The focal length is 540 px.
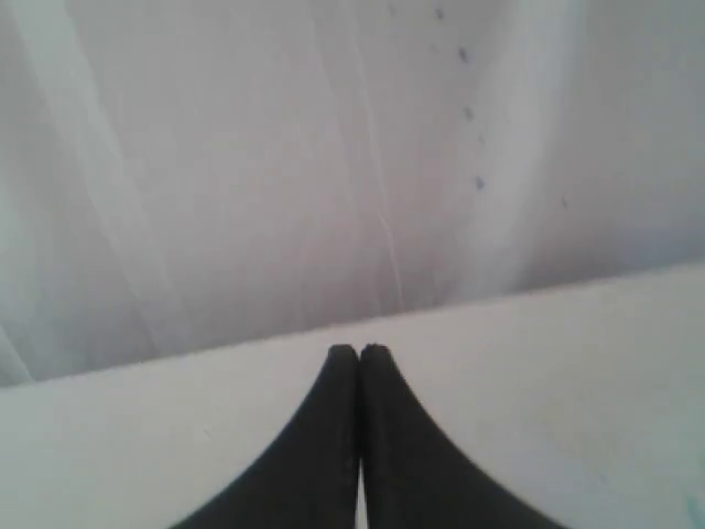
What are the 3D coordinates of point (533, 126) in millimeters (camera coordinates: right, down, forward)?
(231, -144, 688)

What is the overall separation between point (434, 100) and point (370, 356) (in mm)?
580

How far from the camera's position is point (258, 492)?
66 millimetres

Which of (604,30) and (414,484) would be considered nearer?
(414,484)

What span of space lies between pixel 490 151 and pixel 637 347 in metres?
0.28

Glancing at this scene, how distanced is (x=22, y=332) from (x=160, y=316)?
0.17m

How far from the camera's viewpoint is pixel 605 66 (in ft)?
2.20

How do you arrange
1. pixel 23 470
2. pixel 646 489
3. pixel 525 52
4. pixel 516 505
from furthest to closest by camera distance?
pixel 525 52
pixel 23 470
pixel 646 489
pixel 516 505

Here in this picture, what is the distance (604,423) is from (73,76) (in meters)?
0.61

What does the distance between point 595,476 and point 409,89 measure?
43.4cm

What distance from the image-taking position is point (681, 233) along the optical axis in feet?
2.56

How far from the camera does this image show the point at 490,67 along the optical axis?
64.7 centimetres

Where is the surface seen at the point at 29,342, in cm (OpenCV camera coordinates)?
(-40.8, 13.0, 69.5)

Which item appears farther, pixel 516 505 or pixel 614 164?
pixel 614 164

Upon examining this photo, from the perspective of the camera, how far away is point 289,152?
0.63 m

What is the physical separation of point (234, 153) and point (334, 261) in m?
0.20

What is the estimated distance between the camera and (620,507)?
16.52 inches

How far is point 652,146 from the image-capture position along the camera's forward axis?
72.3 centimetres

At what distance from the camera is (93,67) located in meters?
0.55

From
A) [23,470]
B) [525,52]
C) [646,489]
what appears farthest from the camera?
[525,52]

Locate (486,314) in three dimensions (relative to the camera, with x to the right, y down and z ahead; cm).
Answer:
(17.4, 9.6, 69.9)

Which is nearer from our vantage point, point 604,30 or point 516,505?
point 516,505

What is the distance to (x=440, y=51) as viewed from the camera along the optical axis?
0.63 meters
